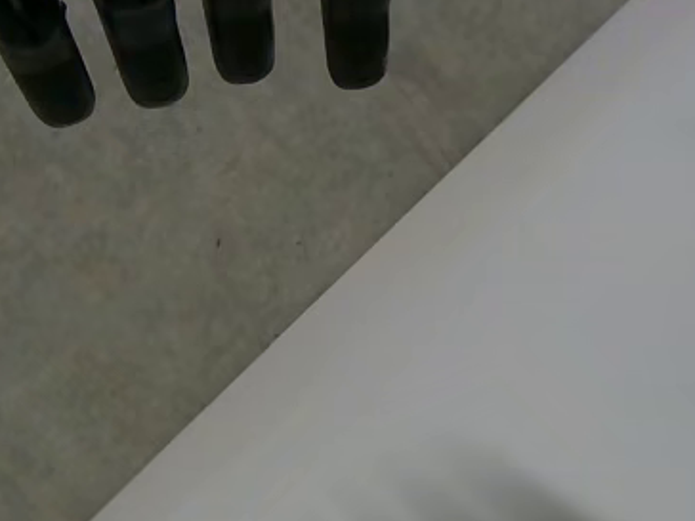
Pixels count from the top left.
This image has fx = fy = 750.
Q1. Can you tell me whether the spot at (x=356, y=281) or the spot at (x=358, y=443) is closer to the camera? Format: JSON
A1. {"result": "spot at (x=358, y=443)"}

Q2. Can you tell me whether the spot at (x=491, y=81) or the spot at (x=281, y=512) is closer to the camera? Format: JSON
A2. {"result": "spot at (x=281, y=512)"}

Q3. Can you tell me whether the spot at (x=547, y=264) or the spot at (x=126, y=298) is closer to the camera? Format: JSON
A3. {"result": "spot at (x=547, y=264)"}

